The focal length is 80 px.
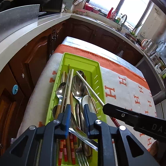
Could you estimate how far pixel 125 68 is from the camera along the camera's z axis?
0.416m

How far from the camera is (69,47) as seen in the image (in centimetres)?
32.5

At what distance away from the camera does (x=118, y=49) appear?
89.0cm

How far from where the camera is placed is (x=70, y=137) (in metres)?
0.135

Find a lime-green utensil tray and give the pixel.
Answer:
[64,60]

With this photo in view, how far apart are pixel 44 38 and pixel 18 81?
26.9 cm

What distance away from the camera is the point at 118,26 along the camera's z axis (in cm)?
97.8

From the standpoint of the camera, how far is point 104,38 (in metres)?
0.812

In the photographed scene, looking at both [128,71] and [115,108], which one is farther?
[128,71]

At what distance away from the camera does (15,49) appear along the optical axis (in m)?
0.130

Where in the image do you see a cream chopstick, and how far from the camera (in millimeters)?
(70,86), 185 millimeters

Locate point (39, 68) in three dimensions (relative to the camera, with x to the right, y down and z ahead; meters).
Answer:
(-0.258, -0.094, 0.420)

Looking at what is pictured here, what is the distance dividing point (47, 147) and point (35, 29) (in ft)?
0.990

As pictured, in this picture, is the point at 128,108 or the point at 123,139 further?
the point at 128,108

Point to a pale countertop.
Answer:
[5, 42]

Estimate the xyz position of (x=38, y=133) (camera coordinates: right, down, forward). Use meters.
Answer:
(-0.043, 0.050, 0.057)

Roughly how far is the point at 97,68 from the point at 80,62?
0.060m

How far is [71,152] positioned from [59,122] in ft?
0.360

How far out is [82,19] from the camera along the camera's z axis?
646 millimetres

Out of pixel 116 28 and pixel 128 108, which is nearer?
pixel 128 108
